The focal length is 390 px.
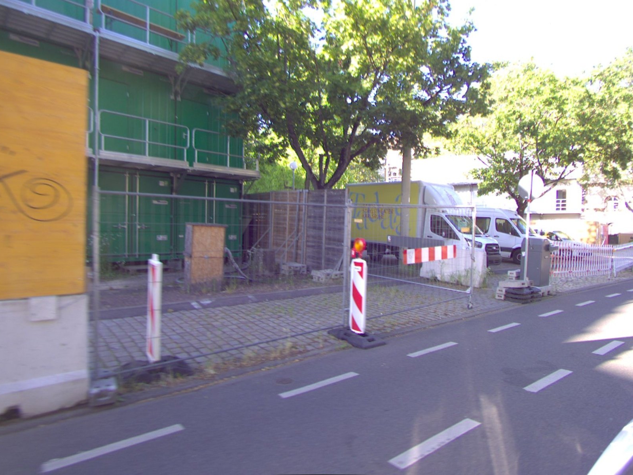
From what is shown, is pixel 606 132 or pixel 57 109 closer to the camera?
pixel 57 109

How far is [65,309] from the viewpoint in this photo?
6.75m

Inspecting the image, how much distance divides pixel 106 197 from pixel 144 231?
133 centimetres

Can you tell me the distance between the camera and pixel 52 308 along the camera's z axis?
6.78m

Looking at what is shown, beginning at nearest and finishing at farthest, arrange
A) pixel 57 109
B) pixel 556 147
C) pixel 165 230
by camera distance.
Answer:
pixel 57 109, pixel 165 230, pixel 556 147

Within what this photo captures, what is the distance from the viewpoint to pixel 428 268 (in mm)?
12203

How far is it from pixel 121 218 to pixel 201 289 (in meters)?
4.21

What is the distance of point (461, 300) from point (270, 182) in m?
26.5

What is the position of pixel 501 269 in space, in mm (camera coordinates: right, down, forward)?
(7115, 1193, 15056)

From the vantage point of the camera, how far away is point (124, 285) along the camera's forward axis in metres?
9.05

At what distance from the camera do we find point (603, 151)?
19133mm

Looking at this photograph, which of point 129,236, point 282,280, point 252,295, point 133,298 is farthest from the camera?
point 129,236

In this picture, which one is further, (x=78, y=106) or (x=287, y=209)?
(x=287, y=209)

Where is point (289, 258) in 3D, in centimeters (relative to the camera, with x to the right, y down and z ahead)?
(-88, 67, 1303)

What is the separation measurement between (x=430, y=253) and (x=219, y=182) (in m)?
8.25

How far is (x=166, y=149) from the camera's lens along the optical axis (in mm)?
11915

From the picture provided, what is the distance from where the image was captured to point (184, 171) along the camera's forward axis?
11.6 meters

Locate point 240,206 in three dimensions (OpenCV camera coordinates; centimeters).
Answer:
(-267, -107, 1378)

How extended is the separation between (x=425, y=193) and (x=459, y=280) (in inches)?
189

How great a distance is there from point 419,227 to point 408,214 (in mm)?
2563

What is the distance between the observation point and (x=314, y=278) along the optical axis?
10.7m

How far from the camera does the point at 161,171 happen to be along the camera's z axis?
38.8ft

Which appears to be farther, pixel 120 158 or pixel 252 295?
pixel 120 158
